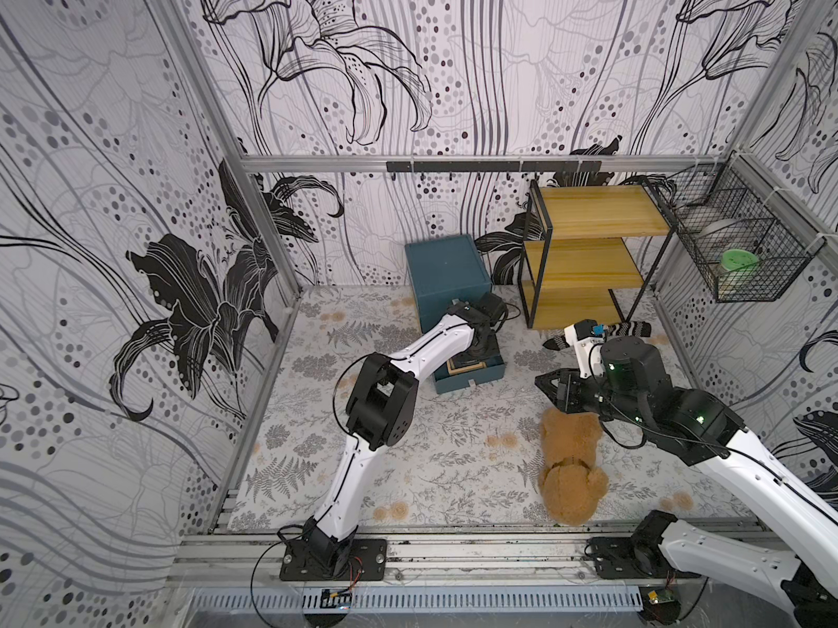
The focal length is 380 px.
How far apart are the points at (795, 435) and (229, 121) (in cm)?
137.8
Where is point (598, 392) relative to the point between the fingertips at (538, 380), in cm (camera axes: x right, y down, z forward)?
6.3, -0.1, -12.3
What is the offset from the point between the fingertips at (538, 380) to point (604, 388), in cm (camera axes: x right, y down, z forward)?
7.0, -0.7, -12.7
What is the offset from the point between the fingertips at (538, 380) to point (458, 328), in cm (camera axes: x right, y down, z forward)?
-14.5, -9.3, 0.6
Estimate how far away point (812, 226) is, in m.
0.698
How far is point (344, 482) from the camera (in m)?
0.623
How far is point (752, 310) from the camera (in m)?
0.892
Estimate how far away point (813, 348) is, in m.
0.734
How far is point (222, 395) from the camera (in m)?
0.905
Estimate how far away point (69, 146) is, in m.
0.538
